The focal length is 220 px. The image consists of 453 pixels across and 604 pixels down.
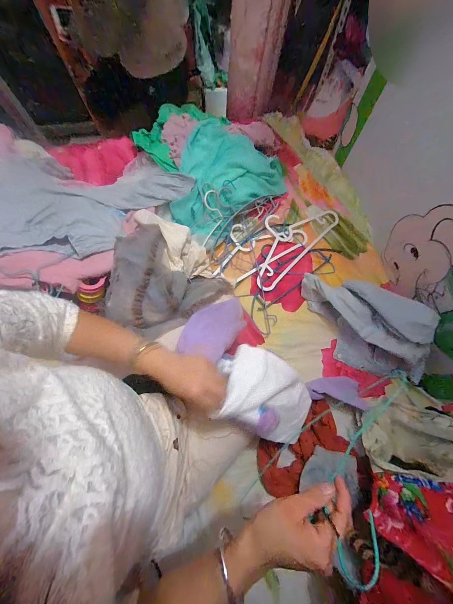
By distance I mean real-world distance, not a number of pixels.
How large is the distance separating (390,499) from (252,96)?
1361 mm

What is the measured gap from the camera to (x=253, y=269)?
70.0 centimetres

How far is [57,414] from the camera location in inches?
8.70

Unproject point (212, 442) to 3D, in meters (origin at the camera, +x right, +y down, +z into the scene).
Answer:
(-0.029, 0.293, 0.460)

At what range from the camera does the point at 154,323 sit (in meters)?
0.517

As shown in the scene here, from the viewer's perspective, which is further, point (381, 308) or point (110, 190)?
point (110, 190)

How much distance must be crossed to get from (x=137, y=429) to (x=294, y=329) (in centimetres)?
49.6

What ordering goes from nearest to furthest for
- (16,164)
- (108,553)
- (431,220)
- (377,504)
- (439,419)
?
1. (108,553)
2. (377,504)
3. (439,419)
4. (431,220)
5. (16,164)

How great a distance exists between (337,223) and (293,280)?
0.870 feet

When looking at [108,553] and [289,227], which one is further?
[289,227]

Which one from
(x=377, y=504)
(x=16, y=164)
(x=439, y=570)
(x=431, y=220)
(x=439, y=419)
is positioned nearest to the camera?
(x=439, y=570)

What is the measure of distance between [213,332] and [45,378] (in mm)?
279

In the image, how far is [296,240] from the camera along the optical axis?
2.395ft

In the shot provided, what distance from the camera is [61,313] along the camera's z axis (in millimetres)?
345

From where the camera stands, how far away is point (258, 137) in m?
0.774

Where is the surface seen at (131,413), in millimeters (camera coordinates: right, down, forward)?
(-128, 150, 296)

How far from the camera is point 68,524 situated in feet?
0.583

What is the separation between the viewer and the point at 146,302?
1.689 feet

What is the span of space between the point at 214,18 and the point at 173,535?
2055 millimetres

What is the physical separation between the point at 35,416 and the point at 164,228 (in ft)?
1.635

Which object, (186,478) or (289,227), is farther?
(289,227)

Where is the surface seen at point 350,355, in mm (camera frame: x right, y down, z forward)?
(356, 153, 632)

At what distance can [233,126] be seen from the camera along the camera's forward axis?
748mm
